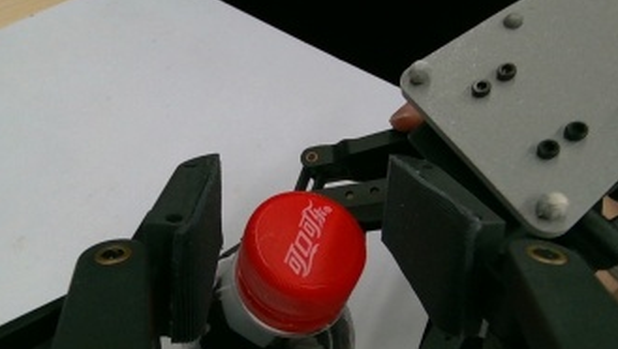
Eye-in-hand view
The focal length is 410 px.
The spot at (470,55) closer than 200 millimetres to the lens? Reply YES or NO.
YES
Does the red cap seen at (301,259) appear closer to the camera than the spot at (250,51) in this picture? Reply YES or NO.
YES
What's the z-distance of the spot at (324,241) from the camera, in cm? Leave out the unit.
9.2
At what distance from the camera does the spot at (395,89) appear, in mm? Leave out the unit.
514
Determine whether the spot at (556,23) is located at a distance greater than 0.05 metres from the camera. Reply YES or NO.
YES
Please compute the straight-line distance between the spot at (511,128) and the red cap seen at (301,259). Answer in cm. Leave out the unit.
6.6
